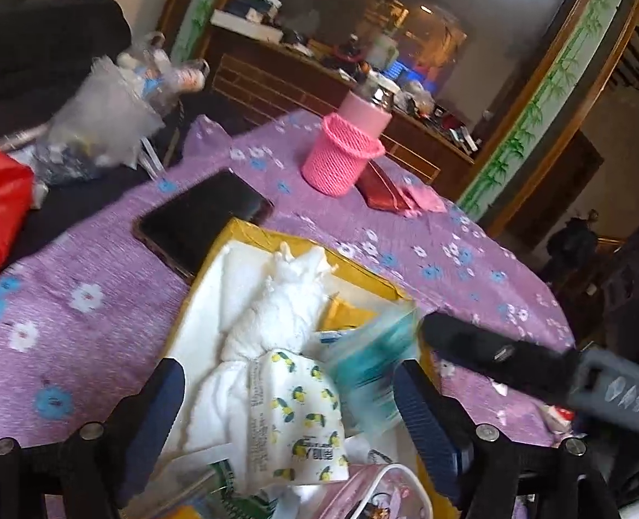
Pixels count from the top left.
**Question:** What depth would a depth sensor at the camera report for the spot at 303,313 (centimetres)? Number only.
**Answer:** 20.4

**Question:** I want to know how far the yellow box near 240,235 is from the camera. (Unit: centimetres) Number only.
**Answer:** 26.6

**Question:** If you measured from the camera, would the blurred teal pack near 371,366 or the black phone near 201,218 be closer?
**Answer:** blurred teal pack

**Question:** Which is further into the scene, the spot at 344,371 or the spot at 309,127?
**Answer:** spot at 309,127

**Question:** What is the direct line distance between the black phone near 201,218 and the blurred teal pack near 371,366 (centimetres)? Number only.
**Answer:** 19.5

